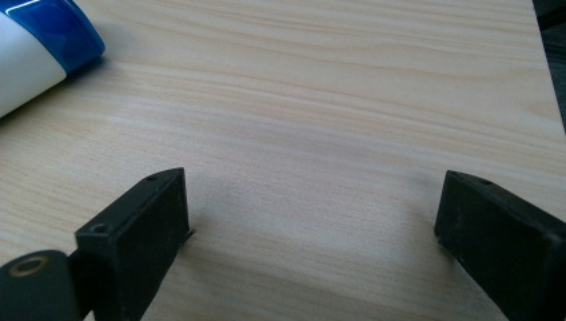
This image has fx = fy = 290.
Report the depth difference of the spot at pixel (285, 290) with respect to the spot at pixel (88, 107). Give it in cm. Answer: -3.4
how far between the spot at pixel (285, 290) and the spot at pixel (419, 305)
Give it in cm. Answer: 4.2
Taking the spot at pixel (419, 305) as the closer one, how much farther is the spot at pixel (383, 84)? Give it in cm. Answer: 4.3
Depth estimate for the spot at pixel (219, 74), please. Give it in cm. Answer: 13.4
